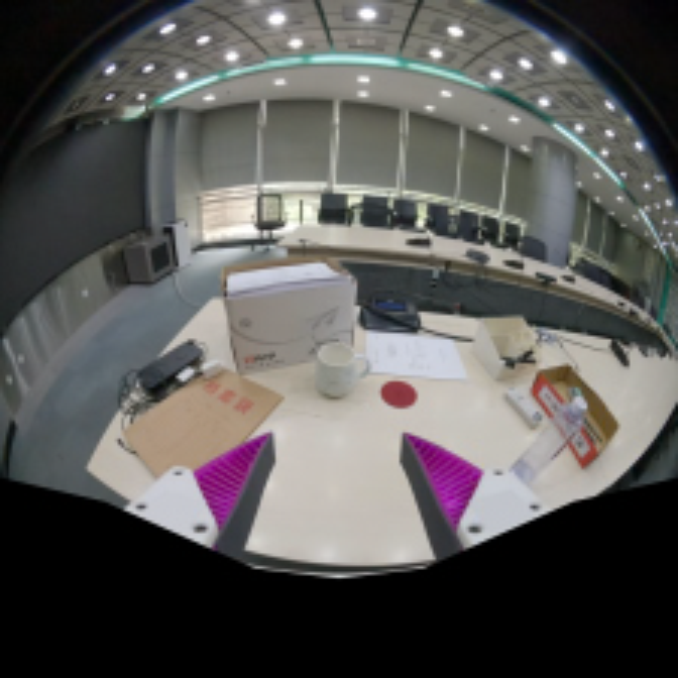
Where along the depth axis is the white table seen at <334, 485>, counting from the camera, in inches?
16.4 in

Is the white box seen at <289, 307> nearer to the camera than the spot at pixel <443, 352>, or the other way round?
the white box seen at <289, 307>

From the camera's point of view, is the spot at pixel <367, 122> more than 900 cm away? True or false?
false

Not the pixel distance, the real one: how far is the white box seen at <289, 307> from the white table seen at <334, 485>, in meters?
0.389 m

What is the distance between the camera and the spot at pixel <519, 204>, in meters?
4.811 m

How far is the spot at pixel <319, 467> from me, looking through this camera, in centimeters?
44.8 cm

